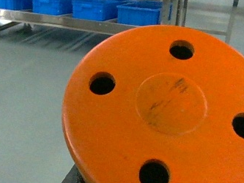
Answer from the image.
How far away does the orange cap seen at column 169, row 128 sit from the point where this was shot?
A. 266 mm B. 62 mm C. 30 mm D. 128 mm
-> B
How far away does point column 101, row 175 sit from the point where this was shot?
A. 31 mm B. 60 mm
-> B
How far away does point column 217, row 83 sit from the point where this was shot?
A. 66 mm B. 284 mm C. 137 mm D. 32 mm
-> A
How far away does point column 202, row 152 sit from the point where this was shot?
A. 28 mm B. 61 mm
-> B
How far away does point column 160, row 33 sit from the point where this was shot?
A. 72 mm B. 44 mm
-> A
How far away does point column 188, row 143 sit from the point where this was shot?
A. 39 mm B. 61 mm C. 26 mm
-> B
